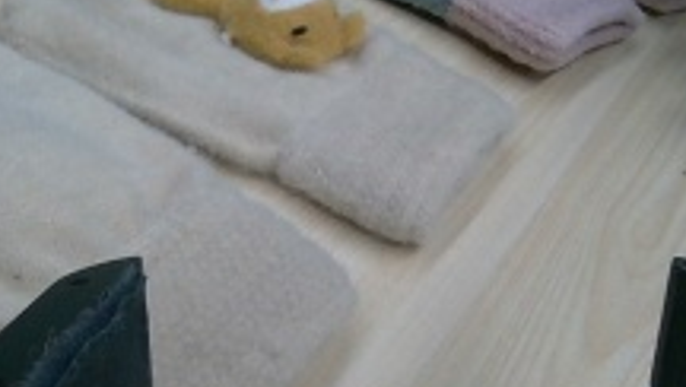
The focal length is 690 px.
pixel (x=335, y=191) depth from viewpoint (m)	0.206
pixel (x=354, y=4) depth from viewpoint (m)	0.295
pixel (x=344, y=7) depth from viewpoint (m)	0.292
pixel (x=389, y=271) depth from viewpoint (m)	0.200
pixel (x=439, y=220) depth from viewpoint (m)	0.216
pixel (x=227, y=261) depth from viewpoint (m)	0.171
